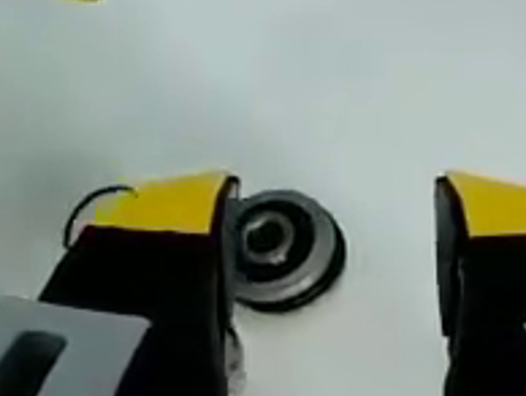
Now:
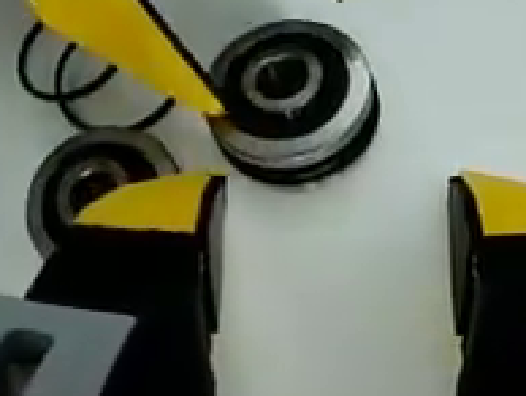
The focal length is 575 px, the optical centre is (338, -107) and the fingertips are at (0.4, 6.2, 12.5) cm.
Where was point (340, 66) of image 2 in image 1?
[308, 224]
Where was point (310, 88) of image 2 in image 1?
[287, 243]
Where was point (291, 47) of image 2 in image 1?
[270, 212]
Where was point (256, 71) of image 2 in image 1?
[246, 233]
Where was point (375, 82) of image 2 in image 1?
[339, 226]
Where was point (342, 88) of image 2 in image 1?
[311, 236]
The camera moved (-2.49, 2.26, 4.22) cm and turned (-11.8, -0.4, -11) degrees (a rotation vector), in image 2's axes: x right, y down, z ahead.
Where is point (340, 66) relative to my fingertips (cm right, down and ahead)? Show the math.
In image 1: (308, 224)
Lens distortion: too large to triangulate
Estimated depth ≈ 13.8 cm
Right of the camera ≈ 0.0 cm
Down from the camera ≈ 4.3 cm
From the fingertips = (right, down, depth) − fingertips = (0.0, 4.3, 13.8) − (0.4, 6.2, 12.5) = (-0.4, -1.9, 1.3) cm
Between the fingers? no
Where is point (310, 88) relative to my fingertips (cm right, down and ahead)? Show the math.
In image 1: (287, 243)
Lens distortion: too large to triangulate
Estimated depth ≈ 13.2 cm
Right of the camera ≈ -0.7 cm
Down from the camera ≈ 4.7 cm
From the fingertips = (right, down, depth) − fingertips = (-0.7, 4.7, 13.2) − (0.4, 6.2, 12.5) = (-1.1, -1.5, 0.7) cm
Between the fingers? maybe
